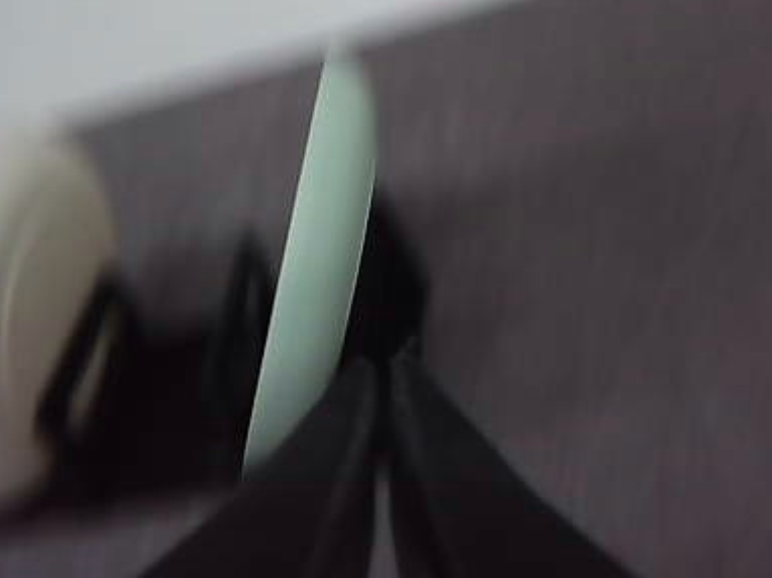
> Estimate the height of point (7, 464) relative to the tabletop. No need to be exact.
~0.08 m
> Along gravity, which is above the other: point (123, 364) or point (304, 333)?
point (304, 333)
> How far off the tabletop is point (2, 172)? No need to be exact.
~0.17 m
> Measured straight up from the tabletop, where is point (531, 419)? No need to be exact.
~0.00 m
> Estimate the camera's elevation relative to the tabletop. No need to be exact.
~0.34 m
